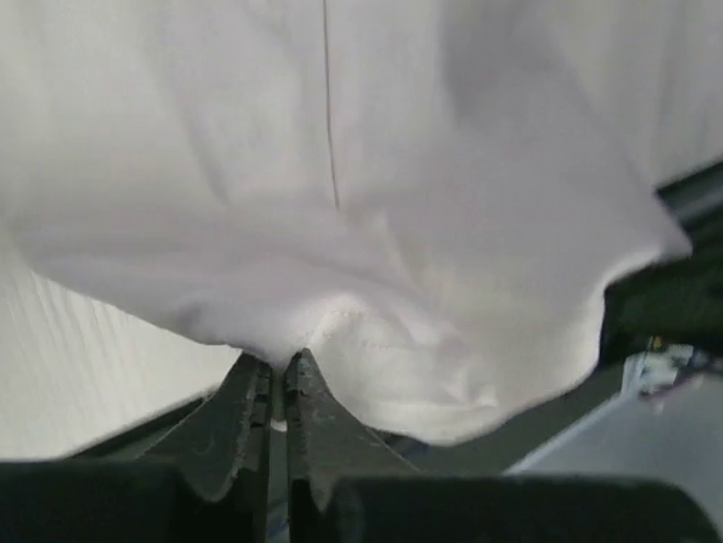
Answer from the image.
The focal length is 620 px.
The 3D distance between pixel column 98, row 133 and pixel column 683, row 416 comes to 51.6 centimetres.
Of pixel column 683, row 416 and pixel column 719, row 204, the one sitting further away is pixel column 683, row 416.
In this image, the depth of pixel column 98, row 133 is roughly 17.7 centimetres.
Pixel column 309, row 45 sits 21.4 centimetres from the camera.
